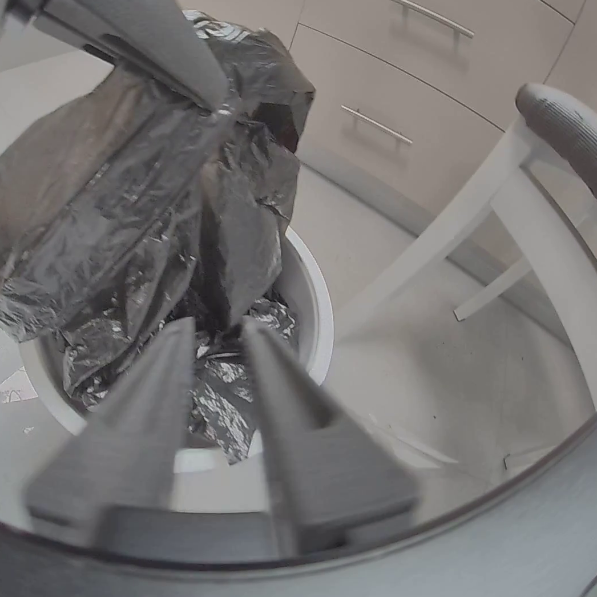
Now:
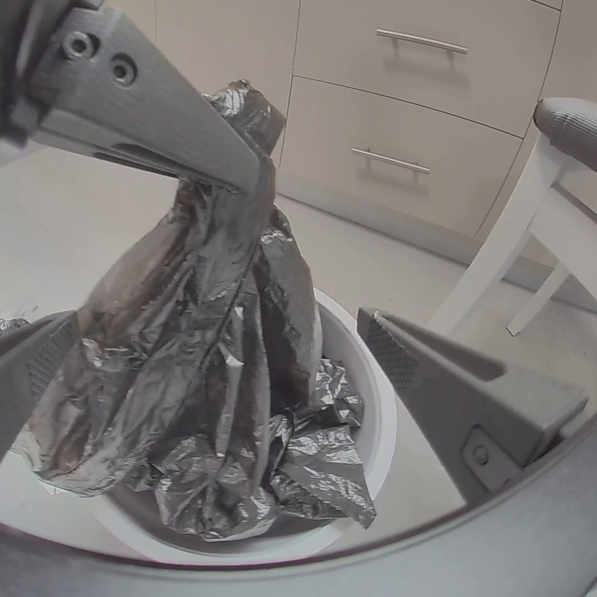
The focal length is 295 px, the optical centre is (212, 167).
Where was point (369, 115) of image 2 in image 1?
[365, 76]
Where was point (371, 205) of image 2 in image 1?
[349, 165]
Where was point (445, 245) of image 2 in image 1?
[412, 219]
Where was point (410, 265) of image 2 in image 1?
[375, 230]
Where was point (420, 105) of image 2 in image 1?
[417, 77]
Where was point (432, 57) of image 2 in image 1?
[438, 34]
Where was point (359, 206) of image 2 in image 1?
[338, 164]
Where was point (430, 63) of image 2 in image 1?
[435, 39]
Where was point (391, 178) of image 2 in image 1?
[373, 143]
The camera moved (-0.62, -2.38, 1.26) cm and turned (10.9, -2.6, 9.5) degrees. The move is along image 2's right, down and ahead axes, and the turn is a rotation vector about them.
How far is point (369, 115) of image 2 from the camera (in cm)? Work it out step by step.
Same point in image 1: (365, 76)
Lens distortion: too large to triangulate
Depth by eye ~ 51.8 cm
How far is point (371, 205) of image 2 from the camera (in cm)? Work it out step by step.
Same point in image 1: (349, 165)
Lens distortion: too large to triangulate
Depth by eye ~ 64.8 cm
